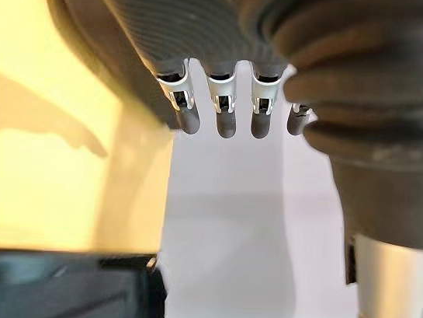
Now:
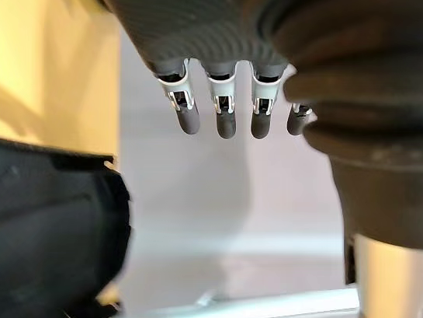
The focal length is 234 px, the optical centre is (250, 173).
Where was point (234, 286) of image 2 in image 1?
out of view
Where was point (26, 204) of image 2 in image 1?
[65, 311]
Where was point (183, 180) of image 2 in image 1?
[221, 264]
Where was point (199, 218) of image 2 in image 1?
[237, 310]
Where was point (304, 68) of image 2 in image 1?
on the gripper
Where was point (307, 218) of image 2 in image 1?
hidden
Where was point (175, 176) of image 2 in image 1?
[213, 259]
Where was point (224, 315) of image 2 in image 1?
out of view
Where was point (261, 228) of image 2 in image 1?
out of view
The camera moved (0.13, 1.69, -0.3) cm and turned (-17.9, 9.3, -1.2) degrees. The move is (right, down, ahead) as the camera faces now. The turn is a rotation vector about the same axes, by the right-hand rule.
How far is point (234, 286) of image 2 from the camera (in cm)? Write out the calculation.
Match in image 1: out of view, so can't triangulate
Depth by eye ~ 70.1 cm
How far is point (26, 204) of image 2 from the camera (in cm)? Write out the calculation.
Match in image 1: (65, 311)
Lens distortion: small
With the camera's turn undone = (65, 311) rotated by (17.9, -9.3, 1.2) degrees = (22, 234)
Parallax in y = 234 - 204 = 30 px
Pixels from centre = 234 - 173 = 61 px
Depth = (focal length * move down - pixels from centre * move ahead) / parallax = (234 * 1.69 - 61 * (-0.3)) / 30 = (395.46 - (-18.3)) / 30 = 413.76 / 30 = 13.8 cm
